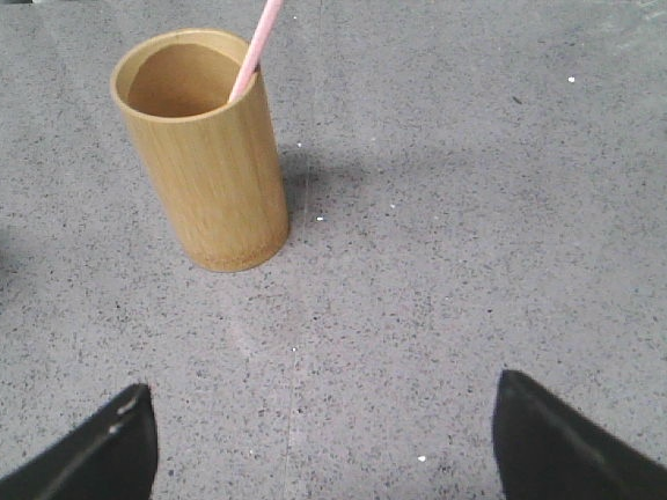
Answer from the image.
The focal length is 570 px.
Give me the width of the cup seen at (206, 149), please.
roughly 7.4 cm

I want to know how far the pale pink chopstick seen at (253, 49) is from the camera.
The depth is 28.7 cm.

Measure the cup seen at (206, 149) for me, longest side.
It's about 14.7 cm long.

